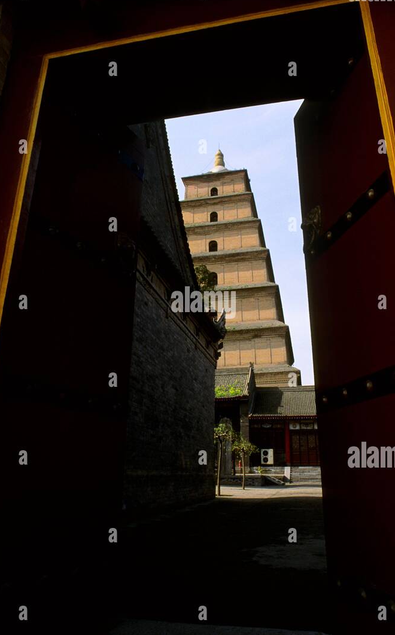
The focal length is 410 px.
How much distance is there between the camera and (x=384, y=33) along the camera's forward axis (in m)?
2.10

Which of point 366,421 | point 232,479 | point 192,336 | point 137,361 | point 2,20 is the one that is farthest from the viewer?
point 232,479

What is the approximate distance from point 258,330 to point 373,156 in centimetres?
2729

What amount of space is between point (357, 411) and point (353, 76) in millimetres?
1836

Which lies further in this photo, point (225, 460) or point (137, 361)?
point (225, 460)

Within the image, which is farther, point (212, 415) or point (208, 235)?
point (208, 235)

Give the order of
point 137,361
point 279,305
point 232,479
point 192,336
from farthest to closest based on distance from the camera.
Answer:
point 279,305 > point 232,479 > point 192,336 > point 137,361

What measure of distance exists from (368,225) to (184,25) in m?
1.61

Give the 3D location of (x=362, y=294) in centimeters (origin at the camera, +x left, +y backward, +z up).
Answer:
(-82, -203, 11)

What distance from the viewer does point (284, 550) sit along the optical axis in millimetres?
4250

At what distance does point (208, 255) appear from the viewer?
31.4 m

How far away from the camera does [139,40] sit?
2.47m

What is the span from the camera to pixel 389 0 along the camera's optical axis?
218cm

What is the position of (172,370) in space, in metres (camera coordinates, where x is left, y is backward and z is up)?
(0.57, -9.53, -1.25)

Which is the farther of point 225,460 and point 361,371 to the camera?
point 225,460

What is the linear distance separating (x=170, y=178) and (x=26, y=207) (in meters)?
9.29

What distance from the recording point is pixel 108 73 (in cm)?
268

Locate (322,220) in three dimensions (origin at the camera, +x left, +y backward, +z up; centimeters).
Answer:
(-77, -253, 59)

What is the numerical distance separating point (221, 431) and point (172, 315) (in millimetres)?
9902

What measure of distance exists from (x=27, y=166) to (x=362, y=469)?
233 cm

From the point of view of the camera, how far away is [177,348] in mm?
10019

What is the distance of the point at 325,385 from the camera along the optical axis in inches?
91.3

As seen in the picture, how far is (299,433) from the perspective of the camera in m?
24.9
